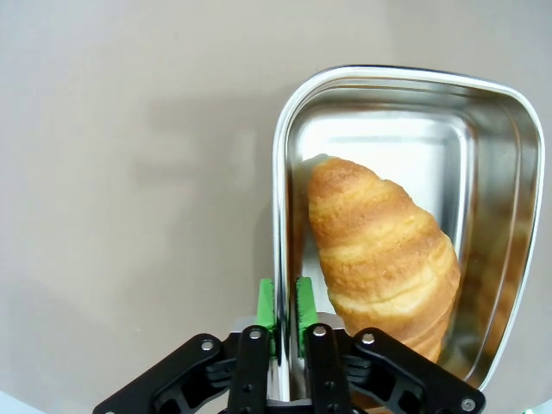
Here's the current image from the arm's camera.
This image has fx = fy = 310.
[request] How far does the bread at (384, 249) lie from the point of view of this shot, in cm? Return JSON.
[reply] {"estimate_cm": 13.0}
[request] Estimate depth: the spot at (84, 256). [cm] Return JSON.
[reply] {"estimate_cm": 17.6}
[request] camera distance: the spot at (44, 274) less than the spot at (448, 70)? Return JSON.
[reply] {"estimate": false}
